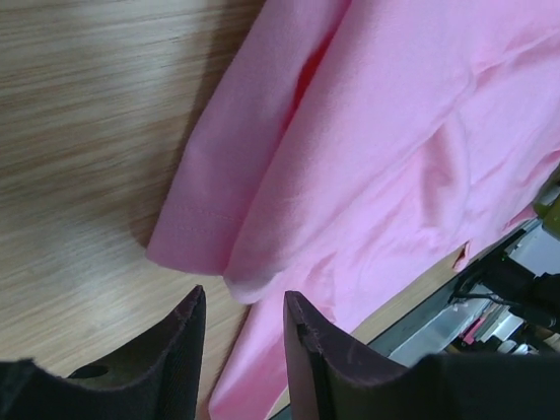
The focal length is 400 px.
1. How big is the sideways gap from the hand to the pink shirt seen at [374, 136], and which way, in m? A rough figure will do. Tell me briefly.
0.04 m right, more or less.
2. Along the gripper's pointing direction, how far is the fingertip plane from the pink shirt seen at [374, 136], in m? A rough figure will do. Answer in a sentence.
That'd be 0.03 m.
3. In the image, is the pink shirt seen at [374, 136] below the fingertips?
No.
